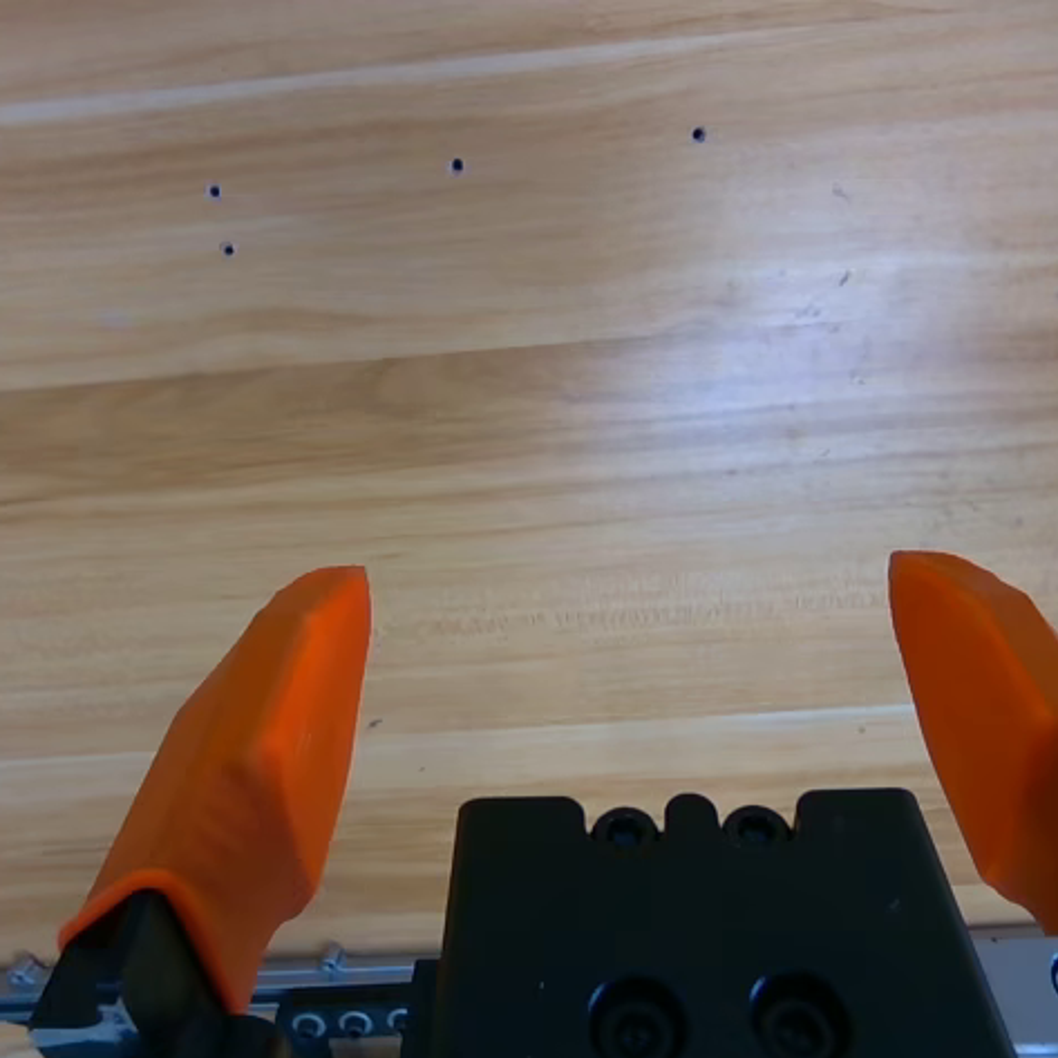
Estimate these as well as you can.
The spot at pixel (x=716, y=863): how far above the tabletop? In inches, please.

About 8.3 inches.

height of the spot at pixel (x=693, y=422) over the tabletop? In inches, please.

About 0.0 inches.

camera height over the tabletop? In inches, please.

About 10.4 inches.

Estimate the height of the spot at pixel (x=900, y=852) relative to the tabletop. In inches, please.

About 8.3 inches.

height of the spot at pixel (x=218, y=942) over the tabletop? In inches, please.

About 8.1 inches.

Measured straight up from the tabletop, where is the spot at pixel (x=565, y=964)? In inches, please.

About 8.6 inches.

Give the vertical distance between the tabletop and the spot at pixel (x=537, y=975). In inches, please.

About 8.7 inches.

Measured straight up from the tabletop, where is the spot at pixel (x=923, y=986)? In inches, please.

About 8.8 inches.

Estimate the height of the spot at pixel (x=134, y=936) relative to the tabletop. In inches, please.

About 8.3 inches.

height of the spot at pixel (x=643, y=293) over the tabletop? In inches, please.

About 0.0 inches.

